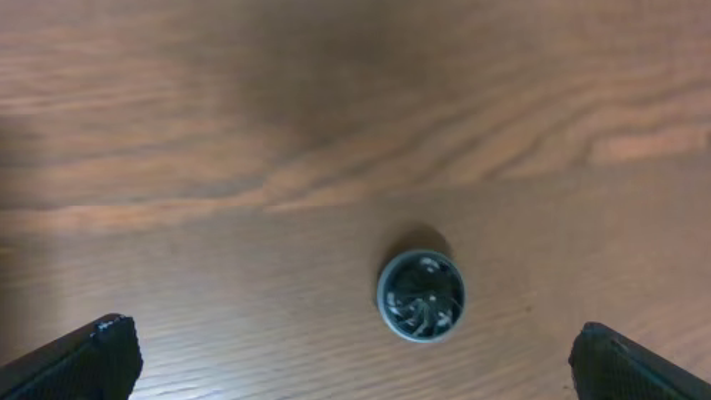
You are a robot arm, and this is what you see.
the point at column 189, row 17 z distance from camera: 11 inches
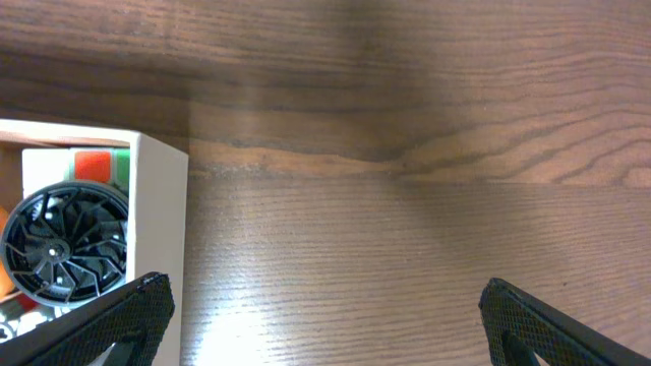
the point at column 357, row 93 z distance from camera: 10 inches
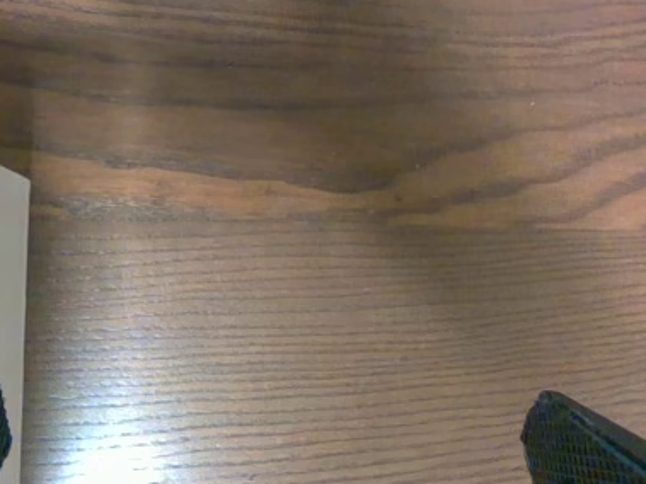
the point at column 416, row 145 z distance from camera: 10 inches
